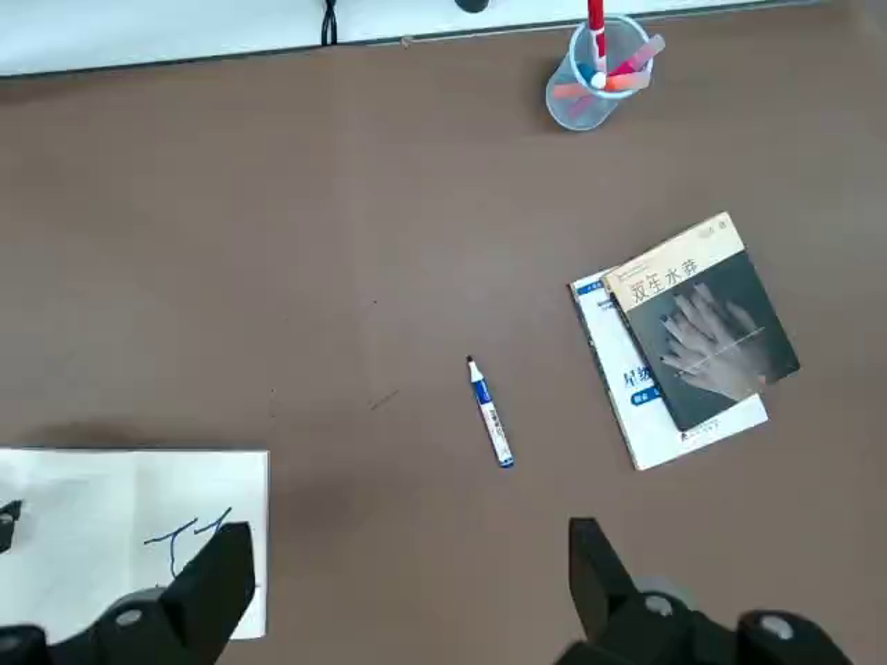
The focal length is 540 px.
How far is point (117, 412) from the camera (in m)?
0.603
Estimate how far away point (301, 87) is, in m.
0.625
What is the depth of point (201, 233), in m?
0.614
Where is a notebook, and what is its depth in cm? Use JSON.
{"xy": [126, 527], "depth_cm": 59.4}
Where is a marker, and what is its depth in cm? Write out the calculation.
Location: (489, 413)
Opposite edges: (470, 357), (507, 466)
Apparent size = √((507 - 470)² + (466 - 357)²) = 115 px
True size ≈ 13.3 cm
Distance from the camera = focal length · true size / apparent size = 540 · 13.3 / 115 = 62.5 cm
